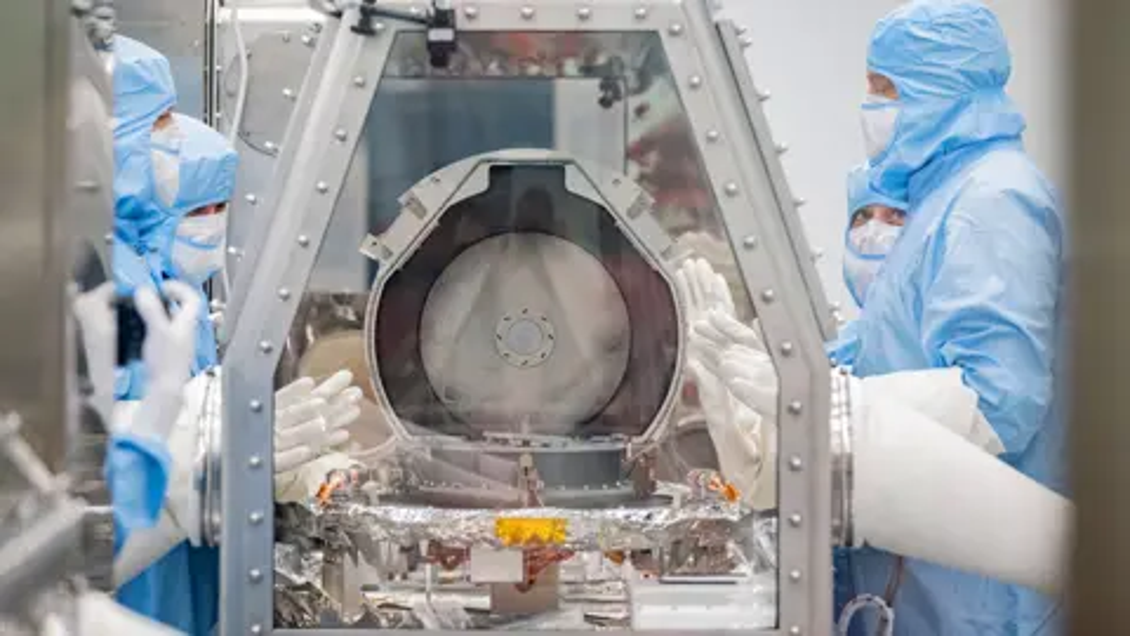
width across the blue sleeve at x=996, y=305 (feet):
0.8
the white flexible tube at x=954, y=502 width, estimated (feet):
0.6
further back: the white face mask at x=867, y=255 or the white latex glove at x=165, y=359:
white face mask
